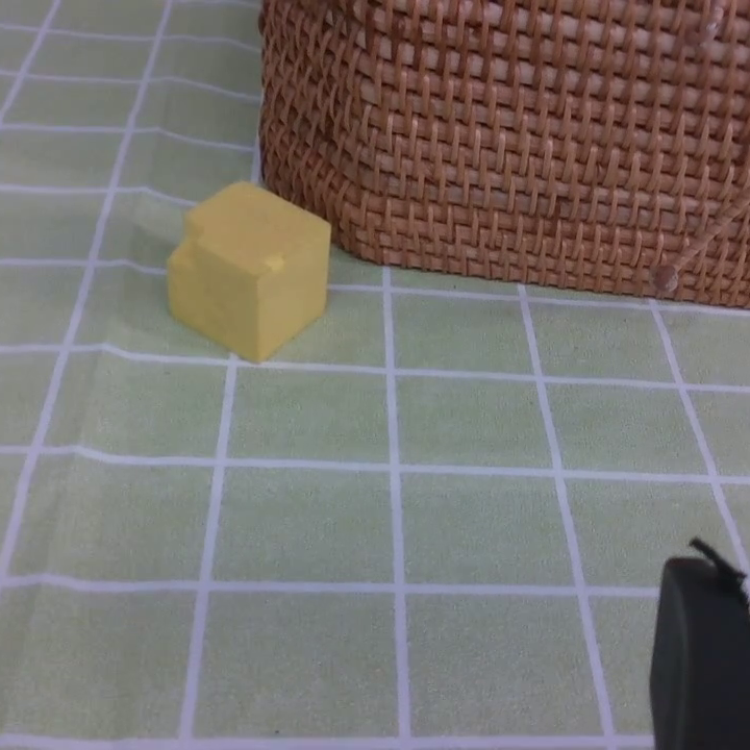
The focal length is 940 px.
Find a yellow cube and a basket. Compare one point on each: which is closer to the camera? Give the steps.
Yellow cube: at (250, 256), depth ~ 26.6 cm
Basket: at (713, 152), depth ~ 29.4 cm
Depths: 26.6 < 29.4
Closer: yellow cube
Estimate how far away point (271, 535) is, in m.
0.243
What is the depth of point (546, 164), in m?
0.297
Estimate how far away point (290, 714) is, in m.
0.211
